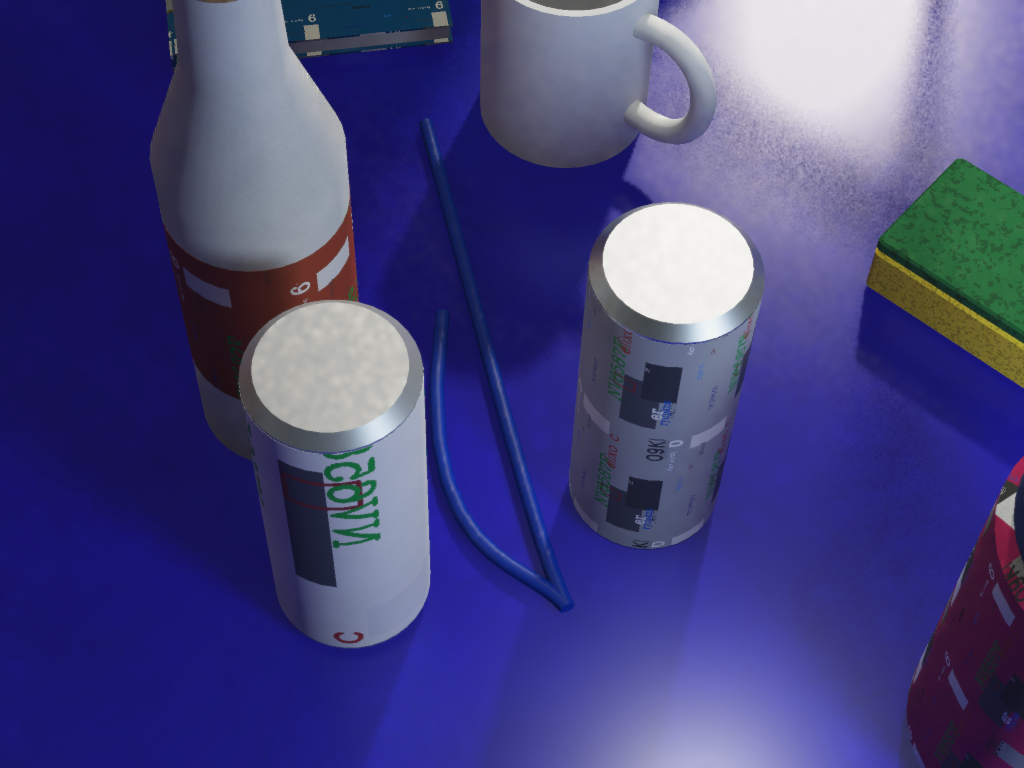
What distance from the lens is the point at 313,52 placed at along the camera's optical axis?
776 millimetres

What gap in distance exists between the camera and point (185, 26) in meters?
0.508

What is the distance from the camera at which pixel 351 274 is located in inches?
23.97

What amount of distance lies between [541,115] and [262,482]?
0.233 meters

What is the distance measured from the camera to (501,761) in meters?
0.604

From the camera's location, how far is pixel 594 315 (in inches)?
21.86

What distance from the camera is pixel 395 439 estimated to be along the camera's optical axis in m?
0.525

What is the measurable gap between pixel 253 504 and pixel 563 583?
0.114 metres

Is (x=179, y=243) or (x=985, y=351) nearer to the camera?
(x=179, y=243)

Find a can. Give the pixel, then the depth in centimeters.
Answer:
[340, 468], 52.3 centimeters

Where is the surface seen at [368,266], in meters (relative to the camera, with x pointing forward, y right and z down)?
(0.715, -0.056, -0.046)

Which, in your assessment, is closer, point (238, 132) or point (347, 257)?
point (238, 132)

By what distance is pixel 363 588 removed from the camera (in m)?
0.586

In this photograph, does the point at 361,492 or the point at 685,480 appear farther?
the point at 685,480

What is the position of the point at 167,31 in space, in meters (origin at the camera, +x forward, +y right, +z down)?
(0.782, -0.146, -0.149)

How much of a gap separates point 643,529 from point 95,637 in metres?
0.190

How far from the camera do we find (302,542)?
0.564 m

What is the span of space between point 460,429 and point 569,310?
0.068 metres
